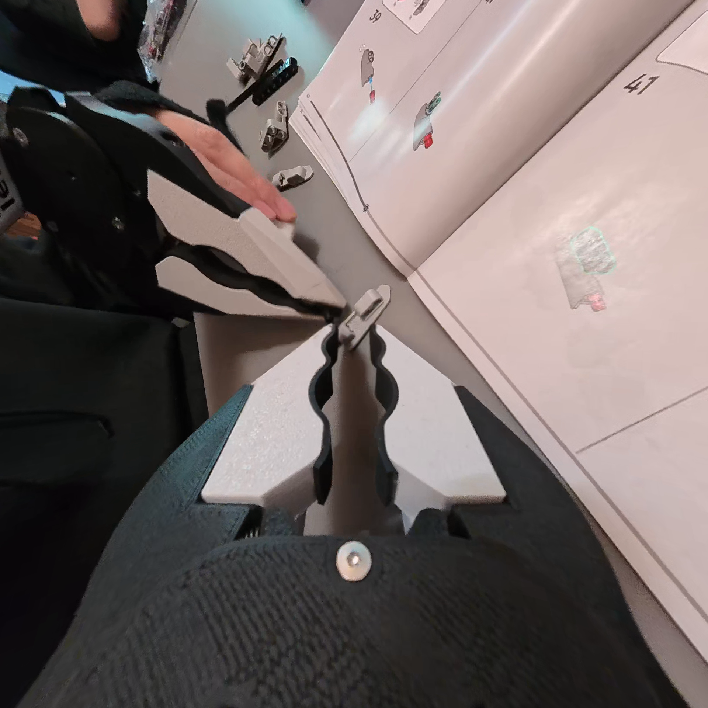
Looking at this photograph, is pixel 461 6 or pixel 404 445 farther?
pixel 461 6

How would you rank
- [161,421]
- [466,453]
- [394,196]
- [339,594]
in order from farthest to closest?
[161,421], [394,196], [466,453], [339,594]

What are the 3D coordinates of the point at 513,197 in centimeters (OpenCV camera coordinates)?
(6.5, -6.3, 12.0)

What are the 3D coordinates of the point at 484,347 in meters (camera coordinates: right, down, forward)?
(0.053, -0.003, 0.120)

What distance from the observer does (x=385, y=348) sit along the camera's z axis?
112mm

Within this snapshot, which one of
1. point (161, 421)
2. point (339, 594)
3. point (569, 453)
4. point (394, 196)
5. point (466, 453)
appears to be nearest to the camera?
point (339, 594)

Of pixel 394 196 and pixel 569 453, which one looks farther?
pixel 394 196

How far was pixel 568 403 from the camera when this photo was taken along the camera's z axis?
101mm

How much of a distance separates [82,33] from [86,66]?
0.236ft

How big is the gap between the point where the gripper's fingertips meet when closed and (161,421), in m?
0.211

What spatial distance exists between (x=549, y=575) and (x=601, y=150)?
13.3 cm

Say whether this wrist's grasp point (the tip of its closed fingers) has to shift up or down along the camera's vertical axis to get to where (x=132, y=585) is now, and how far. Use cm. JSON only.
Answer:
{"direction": "down", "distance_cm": 5.3}

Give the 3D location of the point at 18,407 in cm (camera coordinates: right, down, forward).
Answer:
(-24.2, 3.9, 21.5)

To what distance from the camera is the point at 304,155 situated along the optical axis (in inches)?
8.64

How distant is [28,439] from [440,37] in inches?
14.13

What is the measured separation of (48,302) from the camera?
28.8 centimetres

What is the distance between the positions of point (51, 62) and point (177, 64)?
2.149ft

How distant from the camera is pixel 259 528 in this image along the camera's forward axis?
63 millimetres

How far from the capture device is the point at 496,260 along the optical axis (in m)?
0.121

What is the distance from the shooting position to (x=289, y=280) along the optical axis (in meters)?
0.145

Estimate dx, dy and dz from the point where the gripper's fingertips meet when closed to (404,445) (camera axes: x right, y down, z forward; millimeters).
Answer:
(13, 37, -78)

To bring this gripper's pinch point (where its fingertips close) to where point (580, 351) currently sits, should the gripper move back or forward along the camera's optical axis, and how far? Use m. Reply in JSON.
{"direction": "back", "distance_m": 0.051}

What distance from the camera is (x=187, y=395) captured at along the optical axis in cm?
28.3

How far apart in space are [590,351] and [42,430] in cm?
33.3

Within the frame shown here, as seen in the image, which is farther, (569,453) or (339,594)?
(569,453)

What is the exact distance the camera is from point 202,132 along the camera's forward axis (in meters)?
0.148

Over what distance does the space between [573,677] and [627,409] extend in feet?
0.267
